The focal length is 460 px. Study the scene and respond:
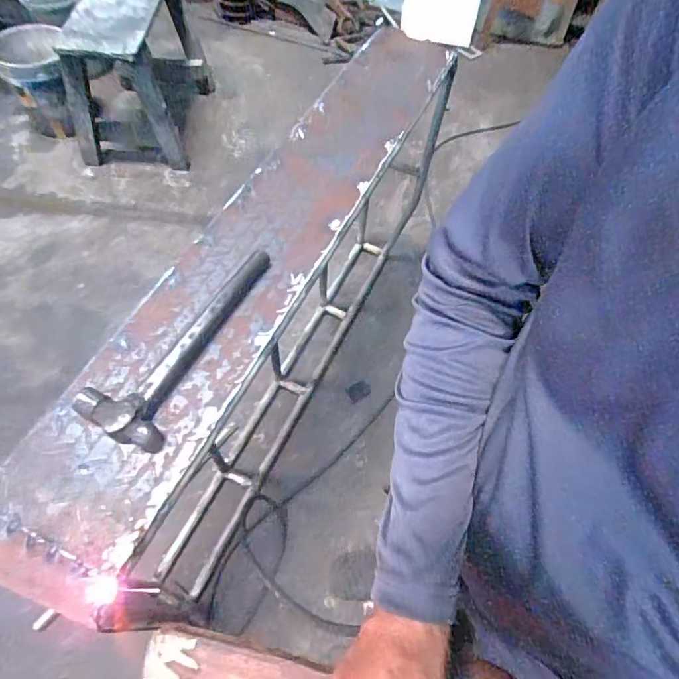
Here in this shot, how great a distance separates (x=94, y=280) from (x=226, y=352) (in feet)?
4.01

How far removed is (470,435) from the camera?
313mm

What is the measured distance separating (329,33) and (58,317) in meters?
2.03

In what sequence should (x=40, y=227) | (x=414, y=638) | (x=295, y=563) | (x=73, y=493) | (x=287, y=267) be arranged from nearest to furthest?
1. (x=414, y=638)
2. (x=73, y=493)
3. (x=287, y=267)
4. (x=295, y=563)
5. (x=40, y=227)

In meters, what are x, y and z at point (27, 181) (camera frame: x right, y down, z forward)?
(-1.175, -0.595, 1.743)

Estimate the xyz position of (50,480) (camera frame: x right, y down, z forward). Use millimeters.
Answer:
(-332, 162, 532)

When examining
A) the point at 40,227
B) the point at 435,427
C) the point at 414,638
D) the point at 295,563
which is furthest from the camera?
the point at 40,227

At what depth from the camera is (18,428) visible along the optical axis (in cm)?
139.2

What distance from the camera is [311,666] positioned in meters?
0.35

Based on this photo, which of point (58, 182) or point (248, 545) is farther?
point (58, 182)

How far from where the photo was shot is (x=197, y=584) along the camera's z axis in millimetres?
1156

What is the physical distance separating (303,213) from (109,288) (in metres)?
1.13

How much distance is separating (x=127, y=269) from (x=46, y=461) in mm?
1257

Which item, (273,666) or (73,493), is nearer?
(273,666)

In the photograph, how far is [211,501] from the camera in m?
1.27

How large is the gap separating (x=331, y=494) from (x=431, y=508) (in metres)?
1.09

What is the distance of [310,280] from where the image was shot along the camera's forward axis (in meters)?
0.72

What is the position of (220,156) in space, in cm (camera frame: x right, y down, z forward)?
(-50.8, -78.0, 197.7)

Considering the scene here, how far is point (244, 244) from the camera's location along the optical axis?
733 mm

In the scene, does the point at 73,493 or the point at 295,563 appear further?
the point at 295,563

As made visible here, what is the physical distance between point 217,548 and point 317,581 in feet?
0.90

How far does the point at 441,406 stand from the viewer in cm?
32.0

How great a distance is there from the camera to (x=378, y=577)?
299mm
